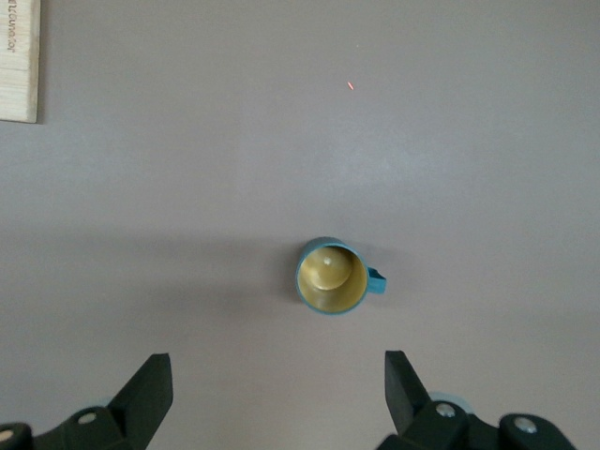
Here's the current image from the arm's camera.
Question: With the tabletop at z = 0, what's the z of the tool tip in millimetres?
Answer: The tips are 334 mm up.

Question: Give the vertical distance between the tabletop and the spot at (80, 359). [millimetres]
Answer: It's 0 mm up.

